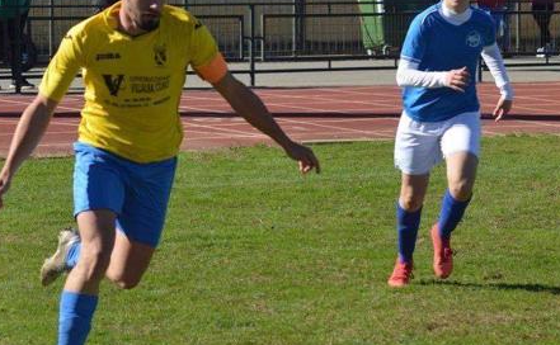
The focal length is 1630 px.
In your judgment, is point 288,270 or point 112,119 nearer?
point 112,119

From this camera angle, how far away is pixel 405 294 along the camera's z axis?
9.14m

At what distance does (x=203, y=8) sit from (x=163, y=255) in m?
23.2

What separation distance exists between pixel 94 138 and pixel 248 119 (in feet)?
2.31

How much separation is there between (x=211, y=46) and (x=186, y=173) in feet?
24.0

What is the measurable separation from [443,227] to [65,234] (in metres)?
2.40

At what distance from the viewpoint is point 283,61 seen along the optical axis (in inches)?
1035

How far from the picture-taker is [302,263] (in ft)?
33.2

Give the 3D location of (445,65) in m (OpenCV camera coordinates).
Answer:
(0.97, -0.63, 9.56)

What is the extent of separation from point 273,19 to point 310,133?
923 cm

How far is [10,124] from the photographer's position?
18.5m

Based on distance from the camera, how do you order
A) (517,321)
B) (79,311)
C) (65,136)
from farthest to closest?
(65,136), (517,321), (79,311)

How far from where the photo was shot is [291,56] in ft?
85.5

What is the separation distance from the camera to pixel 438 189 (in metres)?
13.3

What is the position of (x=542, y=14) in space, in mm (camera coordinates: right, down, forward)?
(4261, -2563, 26316)

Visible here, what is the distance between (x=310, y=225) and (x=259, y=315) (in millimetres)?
3125

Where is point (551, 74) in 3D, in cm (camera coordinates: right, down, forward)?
(462, -167, 2758)

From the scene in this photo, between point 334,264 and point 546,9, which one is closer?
point 334,264

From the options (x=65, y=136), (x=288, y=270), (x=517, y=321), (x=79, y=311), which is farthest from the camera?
(x=65, y=136)

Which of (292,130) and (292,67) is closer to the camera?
(292,130)

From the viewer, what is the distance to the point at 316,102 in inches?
853

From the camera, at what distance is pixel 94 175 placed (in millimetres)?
7090

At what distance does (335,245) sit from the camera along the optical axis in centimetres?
1081
